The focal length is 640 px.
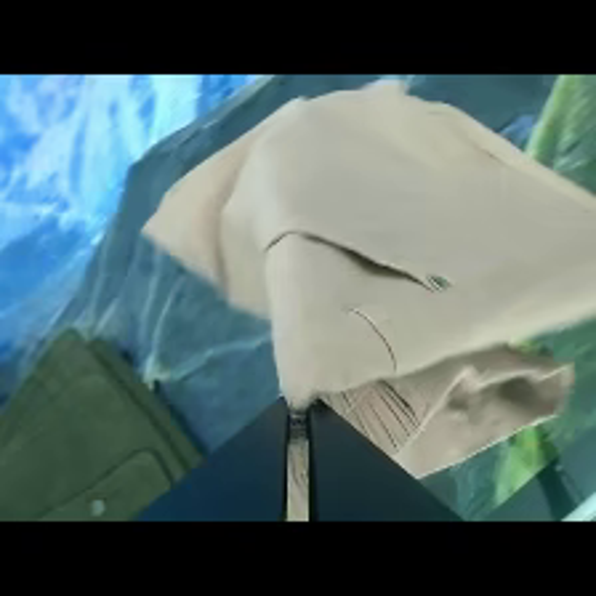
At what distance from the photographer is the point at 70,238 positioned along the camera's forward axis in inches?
24.98

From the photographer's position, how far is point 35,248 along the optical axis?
2.137 ft
